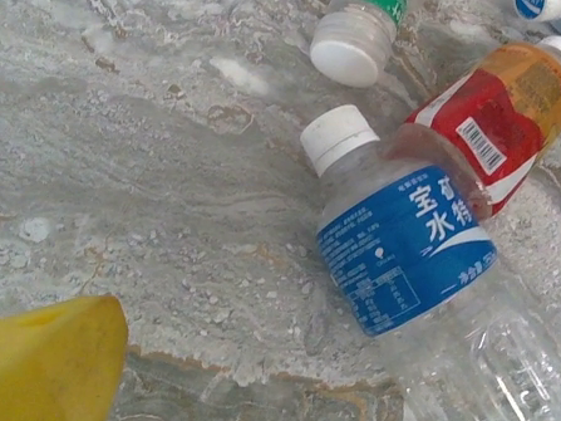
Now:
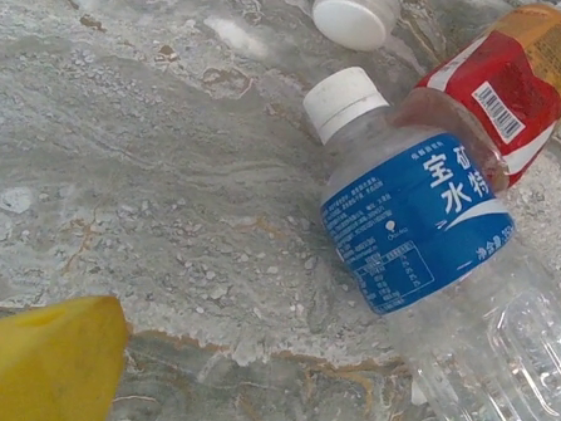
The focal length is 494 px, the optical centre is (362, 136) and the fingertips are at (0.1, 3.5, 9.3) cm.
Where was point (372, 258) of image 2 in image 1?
[362, 283]
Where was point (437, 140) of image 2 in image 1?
[423, 172]
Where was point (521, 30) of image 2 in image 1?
[503, 68]
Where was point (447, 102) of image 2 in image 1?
[433, 137]
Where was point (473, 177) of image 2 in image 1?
[457, 207]
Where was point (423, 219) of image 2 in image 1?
[410, 246]
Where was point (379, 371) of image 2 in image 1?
[372, 392]
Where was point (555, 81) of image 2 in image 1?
[535, 115]
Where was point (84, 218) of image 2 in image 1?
[97, 246]
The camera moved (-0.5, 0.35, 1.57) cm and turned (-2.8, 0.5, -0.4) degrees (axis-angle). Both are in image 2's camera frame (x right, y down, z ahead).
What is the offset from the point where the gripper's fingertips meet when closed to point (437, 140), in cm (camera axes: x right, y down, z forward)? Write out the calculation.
In image 1: (423, 172)
Lens distortion: small
With the camera's turn undone = (423, 172) rotated by (2.8, -0.5, 0.4) degrees = (418, 148)
Disparity in x = 418 - 437 = -19 px
Pixels from centre = 418 - 362 = 56 px
Depth = (focal length * move right - pixels from centre * move ahead) / disparity = (494 * (-0.5) - 56 * 1.57) / (-19) = (-247 - 87.92) / (-19) = -334.92 / (-19) = 17.6 cm
Right of the camera = (x - centre x) * depth / focal length = (437 - 362) * 17.6 / 494 = 2.7 cm
Down from the camera = (y - centre y) * depth / focal length = (140 - 136) * 17.6 / 494 = 0.1 cm
Offset = (right, down, depth) - fingertips = (2.7, 0.1, 17.6) - (0.1, 3.5, 9.3) = (2.6, -3.4, 8.3) cm
Would closing now pinch that exact spot? no
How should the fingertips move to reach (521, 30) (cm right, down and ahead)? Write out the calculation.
In image 1: (503, 68)
Lens distortion: small
With the camera's turn undone = (503, 68) rotated by (2.8, -0.5, 0.4) degrees = (500, 44)
Disparity in x = 500 - 521 = -21 px
Pixels from centre = 500 - 362 = 138 px
Depth = (focal length * move right - pixels from centre * move ahead) / disparity = (494 * (-0.5) - 138 * 1.57) / (-21) = (-247 - 216.66) / (-21) = -463.66 / (-21) = 22.1 cm
Right of the camera = (x - centre x) * depth / focal length = (521 - 362) * 22.1 / 494 = 7.1 cm
Down from the camera = (y - centre y) * depth / focal length = (30 - 136) * 22.1 / 494 = -4.7 cm
Offset = (right, down, depth) - fingertips = (7.1, -4.7, 22.1) - (0.1, 3.5, 9.3) = (7.0, -8.2, 12.8) cm
Would closing now pinch that exact spot? no
